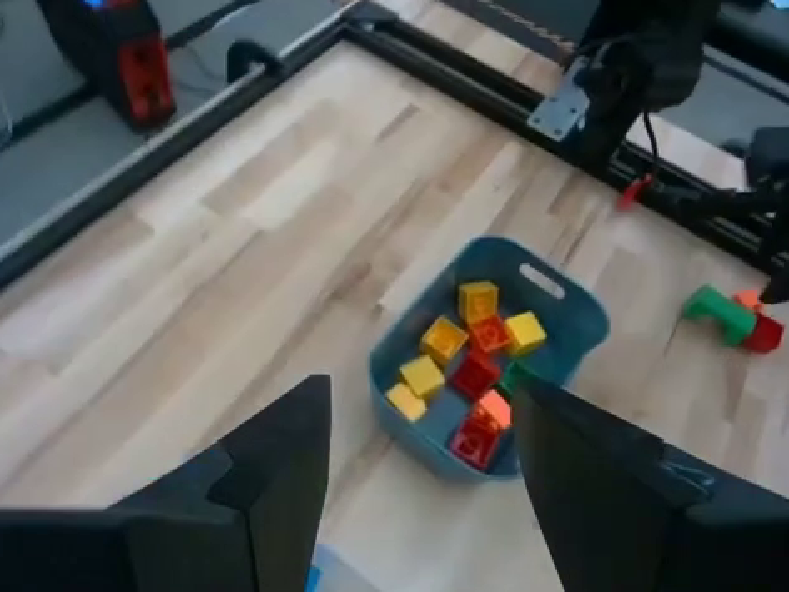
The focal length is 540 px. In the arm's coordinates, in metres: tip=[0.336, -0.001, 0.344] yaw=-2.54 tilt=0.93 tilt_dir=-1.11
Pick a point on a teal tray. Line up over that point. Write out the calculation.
Teal tray: pixel (489, 356)
Going straight down, the gripper lands at: (302, 577)
Gap right in the picture: about 0.159 m
Gap up in the picture: about 0.187 m
Picture right, in the arm's axes = (cos(yaw), sin(yaw)) = (cos(-2.54), sin(-2.54)) = (-0.824, -0.566)
Picture up, in the arm's axes = (-sin(yaw), cos(yaw)) = (0.566, -0.824)
Move = gap right * picture right + gap up * picture up = 0.159 * (-0.824, -0.566) + 0.187 * (0.566, -0.824) = (-0.025, -0.244) m
New position = tip + move = (0.336, -0.001) + (-0.025, -0.244) = (0.311, -0.245) m
Distance to move = sqrt((-0.025)^2 + (-0.244)^2) = 0.245 m
Lined up already (within 0.02 m)? 0.245 >= 0.02, so no
